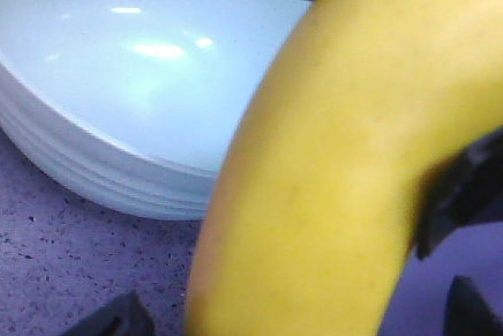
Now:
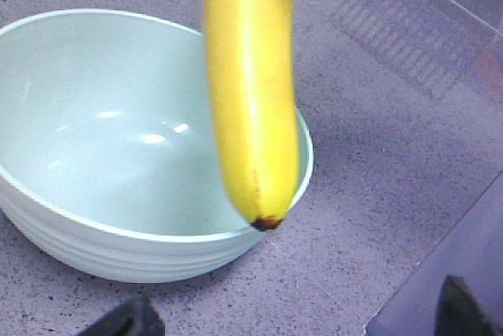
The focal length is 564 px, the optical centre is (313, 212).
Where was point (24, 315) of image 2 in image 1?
out of view
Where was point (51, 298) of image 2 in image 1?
[31, 219]
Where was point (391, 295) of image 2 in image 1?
hidden
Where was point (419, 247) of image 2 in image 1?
hidden
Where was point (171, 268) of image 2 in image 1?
[187, 209]
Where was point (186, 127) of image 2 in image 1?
[209, 43]
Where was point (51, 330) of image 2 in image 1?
[28, 257]
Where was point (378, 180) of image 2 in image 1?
hidden
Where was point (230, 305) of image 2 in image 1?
hidden
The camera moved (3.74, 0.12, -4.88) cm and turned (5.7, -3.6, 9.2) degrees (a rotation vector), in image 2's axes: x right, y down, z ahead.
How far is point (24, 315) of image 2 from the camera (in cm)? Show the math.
Match in image 1: out of view, so can't triangulate
Estimated depth ≈ 31.7 cm
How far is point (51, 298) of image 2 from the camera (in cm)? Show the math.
Match in image 1: (31, 219)
Lens distortion: small
Corrected for the turn = (31, 219) rotated by (-5.7, 3.6, -9.2) degrees = (80, 316)
Disparity in x = 80 - 51 = 29 px
Pixels from centre = 80 - 313 = -233 px
Depth = (focal length * move right - pixels from centre * move ahead) / disparity = (564 * 3.74 - (-233) * (-4.88)) / 29 = (2109.36 - 1137.04) / 29 = 972.32 / 29 = 33.5 cm
